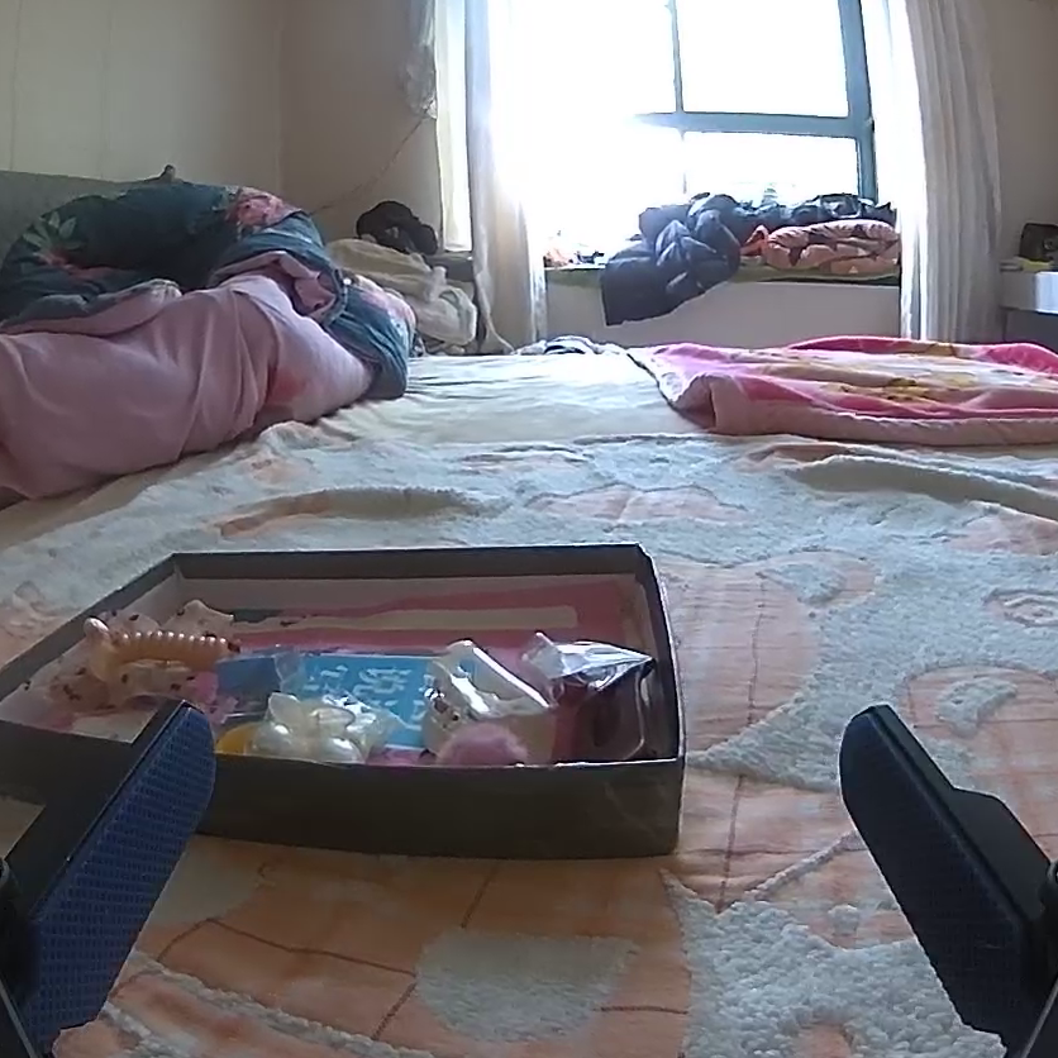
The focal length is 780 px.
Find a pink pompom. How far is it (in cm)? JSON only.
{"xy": [481, 742], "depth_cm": 25.6}
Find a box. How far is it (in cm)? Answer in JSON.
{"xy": [284, 600], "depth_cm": 46.7}
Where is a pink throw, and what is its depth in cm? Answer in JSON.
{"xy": [1029, 411], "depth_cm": 79.7}
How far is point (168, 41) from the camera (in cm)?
212.6
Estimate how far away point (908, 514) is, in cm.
57.8
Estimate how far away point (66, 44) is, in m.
1.667
